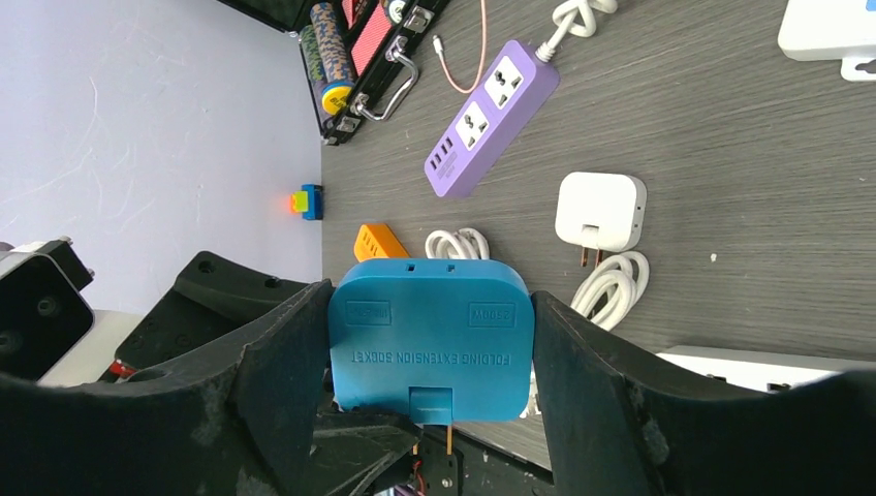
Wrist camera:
Pulled directly away from the camera, would the purple power strip lead the way ahead of the blue folding plug? Return JSON.
Answer: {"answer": "yes"}
Making a two-panel strip of the white adapter and the blue folding plug arranged as they are in the photo, which panel goes on the left, the white adapter or the blue folding plug? Return JSON.
Answer: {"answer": "the blue folding plug"}
A hand reaching in from which edge of the photo is more likely to knock the white adapter, right or left? Return JSON.
Answer: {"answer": "right"}
Suppose a cable pulls the white adapter and the blue folding plug toward the lens at the same speed. Does the white adapter arrive first? Return JSON.
Answer: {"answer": "no"}
Scanning the photo from top to bottom, which of the blue folding plug or the purple power strip would you reach last? Return JSON.
Answer: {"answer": "the blue folding plug"}
